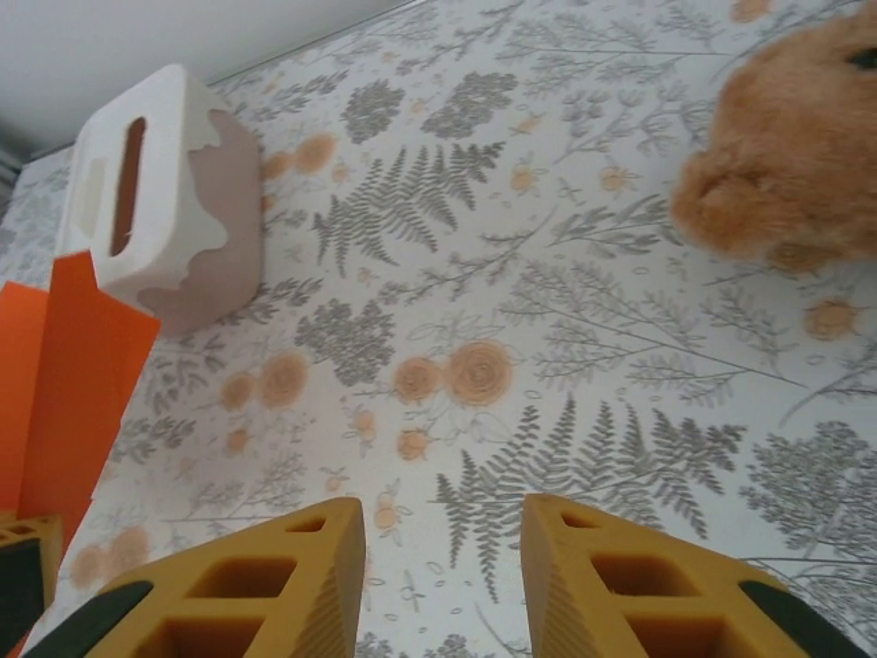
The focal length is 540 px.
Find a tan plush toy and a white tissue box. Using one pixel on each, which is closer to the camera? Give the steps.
Tan plush toy: at (795, 151), depth ≈ 20.8 cm
White tissue box: at (158, 206), depth ≈ 36.3 cm
Compare the depths: 20.8 < 36.3
Closer: tan plush toy
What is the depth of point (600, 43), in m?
0.36
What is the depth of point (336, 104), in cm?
45.9
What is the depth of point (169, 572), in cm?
6.7
